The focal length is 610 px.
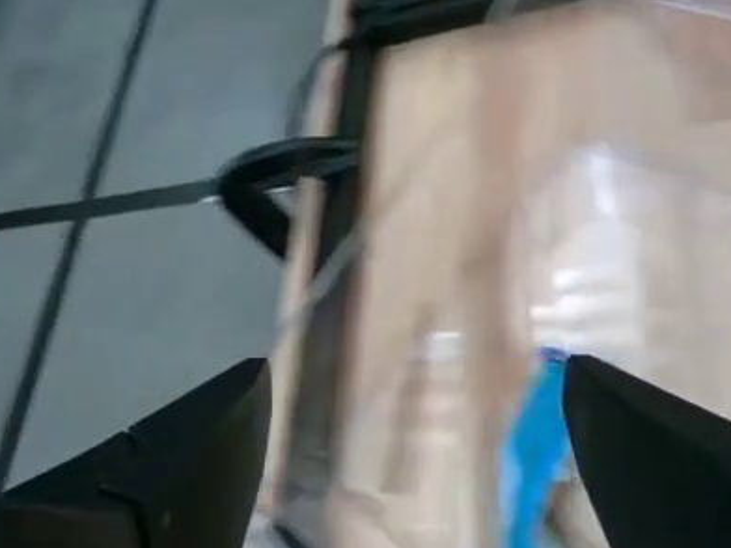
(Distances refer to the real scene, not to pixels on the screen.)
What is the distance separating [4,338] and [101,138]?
0.676m

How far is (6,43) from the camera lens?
2455 millimetres

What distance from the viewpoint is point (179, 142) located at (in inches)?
69.30

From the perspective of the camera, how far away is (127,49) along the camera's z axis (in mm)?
2070

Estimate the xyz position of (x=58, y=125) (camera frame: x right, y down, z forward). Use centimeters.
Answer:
(-104.9, -50.7, 206.0)

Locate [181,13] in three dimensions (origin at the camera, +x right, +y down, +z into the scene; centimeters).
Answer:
(-61.7, -87.3, 202.8)

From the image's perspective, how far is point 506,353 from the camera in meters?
0.291

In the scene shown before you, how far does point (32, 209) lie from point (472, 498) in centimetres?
201.6

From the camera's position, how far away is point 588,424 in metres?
0.095

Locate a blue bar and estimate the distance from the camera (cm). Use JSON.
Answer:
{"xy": [530, 481], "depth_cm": 25.2}

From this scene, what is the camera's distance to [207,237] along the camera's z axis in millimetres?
1565

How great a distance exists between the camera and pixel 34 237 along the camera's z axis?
186.3cm

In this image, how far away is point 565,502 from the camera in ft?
0.842

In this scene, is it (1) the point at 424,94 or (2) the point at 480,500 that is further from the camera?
(1) the point at 424,94

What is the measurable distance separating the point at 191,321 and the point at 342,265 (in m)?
1.201

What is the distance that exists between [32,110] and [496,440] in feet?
7.765

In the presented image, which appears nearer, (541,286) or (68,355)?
(541,286)

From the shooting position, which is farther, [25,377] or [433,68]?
[25,377]
